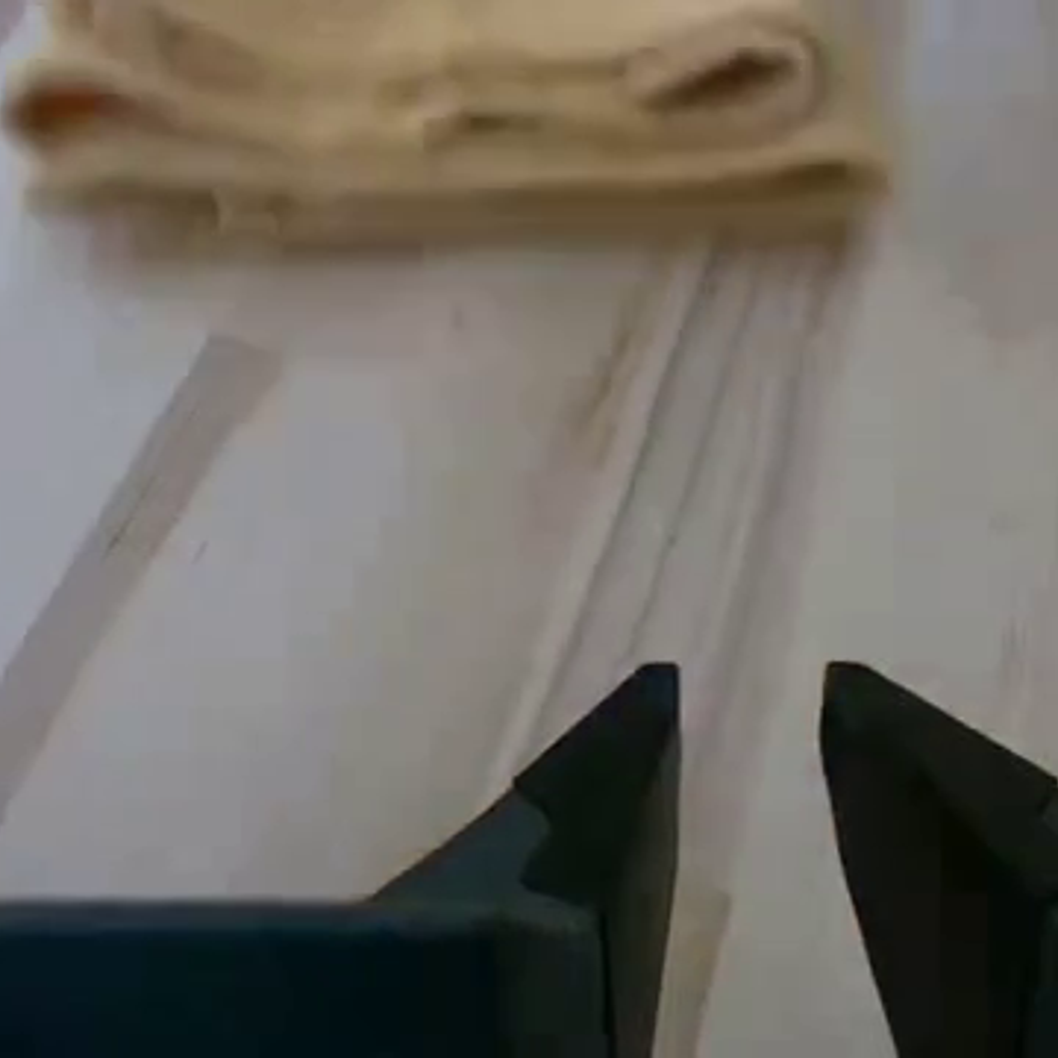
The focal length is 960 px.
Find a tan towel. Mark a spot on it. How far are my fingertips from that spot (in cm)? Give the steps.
Where the fingertips would meet: pixel (754, 706), depth ≈ 11.0 cm
Tan towel: pixel (283, 119), depth ≈ 22.6 cm
Ahead = object depth − fingertip depth = 22.6 − 11.0 = 11.6 cm
Right of the fingertips ≈ -10.2 cm
Down from the fingertips ≈ -12.0 cm
Distance = √(ahead² + right² + down²) = √(11.6² + (-10.2)² + (-12.0)²) = 19.6 cm
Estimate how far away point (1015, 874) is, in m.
0.061
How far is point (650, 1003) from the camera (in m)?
0.082
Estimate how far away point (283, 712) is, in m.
0.174
